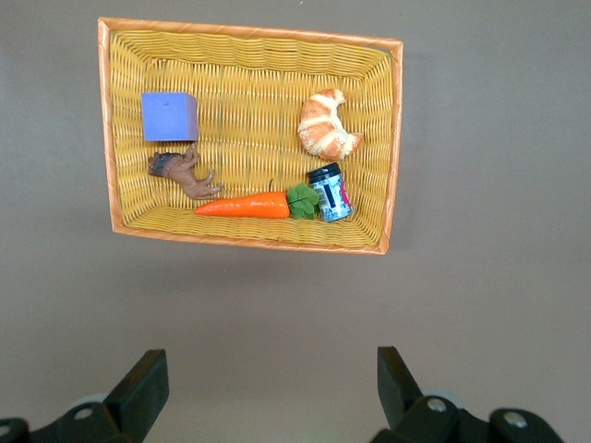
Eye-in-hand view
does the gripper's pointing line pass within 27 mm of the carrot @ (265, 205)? No.
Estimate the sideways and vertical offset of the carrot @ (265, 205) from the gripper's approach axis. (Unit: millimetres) 33 mm left, 43 mm up.
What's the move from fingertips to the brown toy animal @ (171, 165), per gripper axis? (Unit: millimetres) 169 mm left, 101 mm up, 369 mm forward.
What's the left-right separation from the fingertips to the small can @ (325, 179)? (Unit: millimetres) 53 mm right.
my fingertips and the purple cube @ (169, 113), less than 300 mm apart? No.
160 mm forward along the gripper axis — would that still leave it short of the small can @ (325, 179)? Yes.
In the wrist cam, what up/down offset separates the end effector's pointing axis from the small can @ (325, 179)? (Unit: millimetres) 81 mm up.
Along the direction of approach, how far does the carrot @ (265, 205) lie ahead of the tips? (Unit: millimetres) 373 mm.
